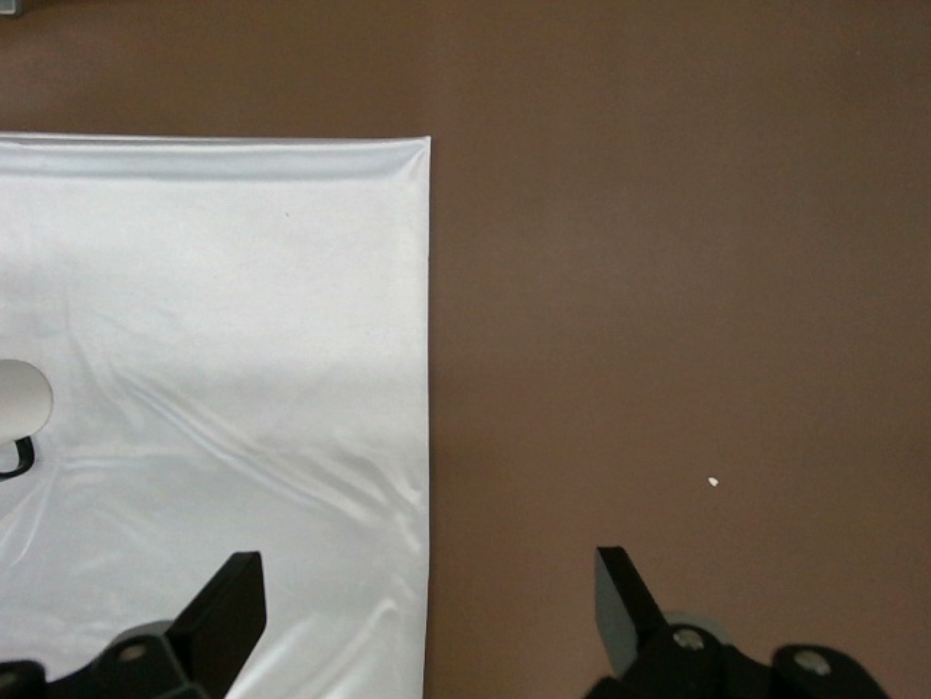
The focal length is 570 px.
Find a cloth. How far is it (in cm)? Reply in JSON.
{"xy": [214, 299], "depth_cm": 59.9}
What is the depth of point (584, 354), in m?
0.59
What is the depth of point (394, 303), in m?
0.59
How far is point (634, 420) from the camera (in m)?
0.59
